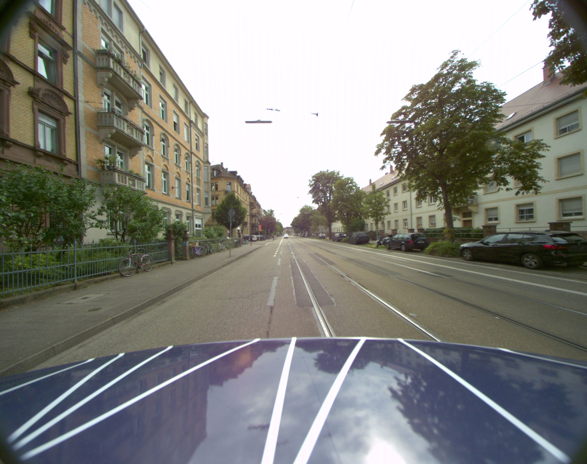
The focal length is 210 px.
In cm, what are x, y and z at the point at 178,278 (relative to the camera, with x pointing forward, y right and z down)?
(810, -457, 175)

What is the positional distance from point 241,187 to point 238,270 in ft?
166

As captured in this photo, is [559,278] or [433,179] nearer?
[559,278]

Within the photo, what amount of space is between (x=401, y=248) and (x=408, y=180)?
5278 mm

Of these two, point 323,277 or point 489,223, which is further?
point 489,223

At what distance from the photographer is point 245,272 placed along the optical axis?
9.59 metres

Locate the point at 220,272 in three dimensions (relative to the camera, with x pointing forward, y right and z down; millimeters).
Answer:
(10022, -3617, 1872)

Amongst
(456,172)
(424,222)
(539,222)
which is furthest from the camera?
(424,222)

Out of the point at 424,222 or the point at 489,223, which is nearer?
the point at 489,223

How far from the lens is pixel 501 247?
884cm

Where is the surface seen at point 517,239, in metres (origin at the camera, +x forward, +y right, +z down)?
(8.33, 9.02, 0.20)

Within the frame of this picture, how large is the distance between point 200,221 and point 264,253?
611 inches

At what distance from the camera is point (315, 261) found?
12792mm

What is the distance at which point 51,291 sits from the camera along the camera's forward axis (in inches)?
223

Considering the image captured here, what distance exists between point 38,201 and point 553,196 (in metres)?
29.5

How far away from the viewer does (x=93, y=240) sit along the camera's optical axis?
12.8 meters

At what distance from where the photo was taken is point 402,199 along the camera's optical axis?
35.0 metres

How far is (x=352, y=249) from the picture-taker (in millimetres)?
21317

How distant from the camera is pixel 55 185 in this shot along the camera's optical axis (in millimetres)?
6846

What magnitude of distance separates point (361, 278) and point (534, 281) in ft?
18.1

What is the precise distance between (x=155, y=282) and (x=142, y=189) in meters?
12.0

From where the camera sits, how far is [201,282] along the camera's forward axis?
26.5 feet

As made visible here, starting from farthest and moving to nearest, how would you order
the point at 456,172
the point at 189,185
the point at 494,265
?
the point at 189,185 → the point at 456,172 → the point at 494,265
